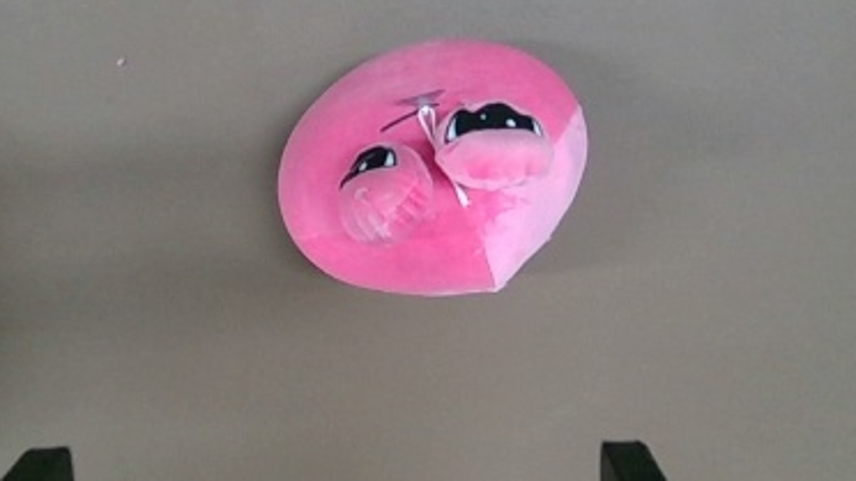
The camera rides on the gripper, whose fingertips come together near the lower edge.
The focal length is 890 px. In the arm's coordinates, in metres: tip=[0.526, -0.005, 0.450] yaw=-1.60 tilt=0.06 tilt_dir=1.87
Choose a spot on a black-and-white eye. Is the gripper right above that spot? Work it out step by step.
Black-and-white eye: at (498, 116)
Spot straight below the gripper: (400, 190)
Gap right in the image ≈ 0.047 m
Gap up in the image ≈ 0.030 m
Image right, in the arm's axes = (cos(yaw), sin(yaw)) = (cos(-1.60), sin(-1.60)) = (-0.029, -1.000)
Image up, in the arm's axes = (-sin(yaw), cos(yaw)) = (1.000, -0.029)
Move = gap right · image right + gap up · image up = 0.047 · (-0.029, -1.000) + 0.030 · (1.000, -0.029) = (0.029, -0.048) m
New position = tip + move = (0.526, -0.005) + (0.029, -0.048) = (0.555, -0.053) m
Distance to move = √(0.029² + (-0.048)²) = 0.056 m
Lined up (within 0.02 m)? 0.056 ≥ 0.02, so no
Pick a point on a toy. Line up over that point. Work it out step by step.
Toy: at (431, 169)
Spot straight below the gripper: (400, 190)
Gap right in the image ≈ 0.014 m
Gap up in the image ≈ 0.004 m
Image right, in the arm's axes = (cos(yaw), sin(yaw)) = (cos(-1.60), sin(-1.60)) = (-0.029, -1.000)
Image up, in the arm's axes = (-sin(yaw), cos(yaw)) = (1.000, -0.029)
Move = gap right · image right + gap up · image up = 0.014 · (-0.029, -1.000) + 0.004 · (1.000, -0.029) = (0.004, -0.014) m
New position = tip + move = (0.526, -0.005) + (0.004, -0.014) = (0.530, -0.019) m
Distance to move = √(0.004² + (-0.014)²) = 0.015 m
Lined up before moving (within 0.02 m)? 0.015 < 0.02, so yes
